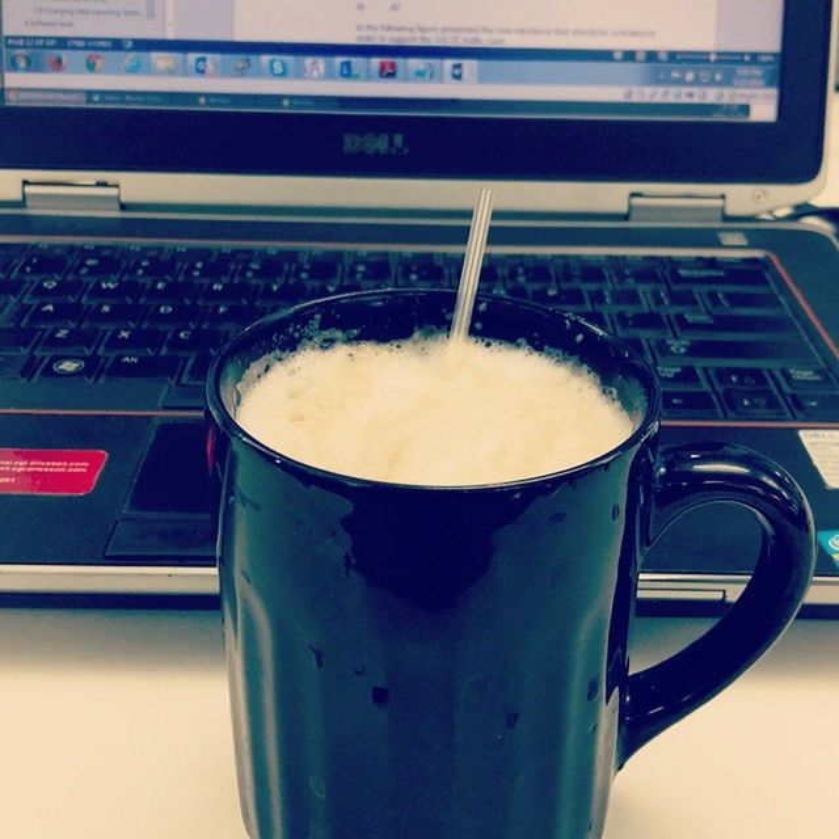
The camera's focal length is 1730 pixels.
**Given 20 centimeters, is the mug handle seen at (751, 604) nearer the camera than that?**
no

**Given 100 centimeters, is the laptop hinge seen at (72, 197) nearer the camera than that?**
yes

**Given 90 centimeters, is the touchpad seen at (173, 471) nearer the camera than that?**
yes

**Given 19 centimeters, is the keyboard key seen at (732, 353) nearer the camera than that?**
no

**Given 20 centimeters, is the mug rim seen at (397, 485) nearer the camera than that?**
no

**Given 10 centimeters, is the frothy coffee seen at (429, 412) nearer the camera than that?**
no

